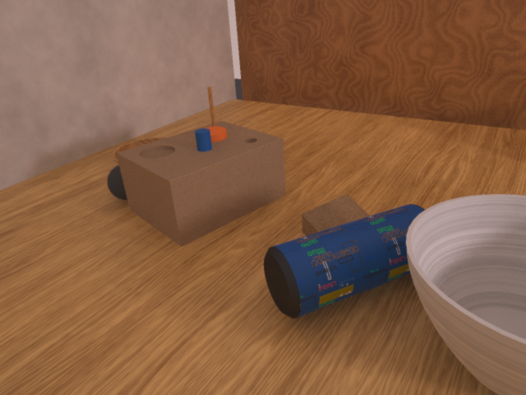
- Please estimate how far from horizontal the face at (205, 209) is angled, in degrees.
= 90
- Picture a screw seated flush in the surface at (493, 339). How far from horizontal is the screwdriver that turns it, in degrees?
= 10
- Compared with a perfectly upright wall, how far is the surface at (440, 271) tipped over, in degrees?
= 29
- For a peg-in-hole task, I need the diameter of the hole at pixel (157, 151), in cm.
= 3.7
